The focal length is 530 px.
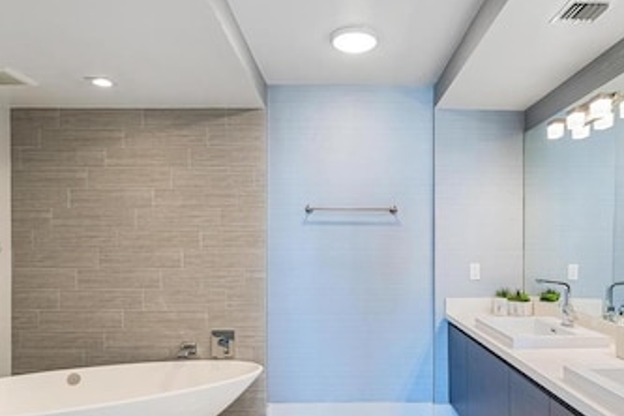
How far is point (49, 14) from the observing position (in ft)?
8.15

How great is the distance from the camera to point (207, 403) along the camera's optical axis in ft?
10.00

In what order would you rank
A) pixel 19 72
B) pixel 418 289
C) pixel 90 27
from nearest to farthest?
pixel 90 27 → pixel 19 72 → pixel 418 289

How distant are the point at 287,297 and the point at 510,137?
206 cm

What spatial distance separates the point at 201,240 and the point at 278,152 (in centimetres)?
86

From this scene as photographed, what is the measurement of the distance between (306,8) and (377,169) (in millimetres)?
1525

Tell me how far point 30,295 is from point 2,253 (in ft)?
1.12

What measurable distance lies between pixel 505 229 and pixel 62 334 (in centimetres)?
333

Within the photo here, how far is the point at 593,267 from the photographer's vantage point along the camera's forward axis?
2.89 m

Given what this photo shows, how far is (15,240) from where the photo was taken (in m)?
3.99

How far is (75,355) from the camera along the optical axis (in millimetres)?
3920

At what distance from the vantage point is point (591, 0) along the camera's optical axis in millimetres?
2127

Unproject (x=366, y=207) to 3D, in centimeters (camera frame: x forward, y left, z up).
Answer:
(392, -42, 0)

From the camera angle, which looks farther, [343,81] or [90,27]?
[343,81]

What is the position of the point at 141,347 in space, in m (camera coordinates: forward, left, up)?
(3.88, 1.22, -1.02)

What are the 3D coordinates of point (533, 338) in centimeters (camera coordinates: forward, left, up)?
(250, -111, -65)

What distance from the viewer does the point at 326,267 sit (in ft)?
12.8

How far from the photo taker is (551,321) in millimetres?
3200

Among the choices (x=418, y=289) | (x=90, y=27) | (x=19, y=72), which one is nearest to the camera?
(x=90, y=27)

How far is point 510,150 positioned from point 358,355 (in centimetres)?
192

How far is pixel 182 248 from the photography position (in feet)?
12.9

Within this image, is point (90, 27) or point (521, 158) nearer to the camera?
point (90, 27)

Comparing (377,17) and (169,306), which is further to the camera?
(169,306)
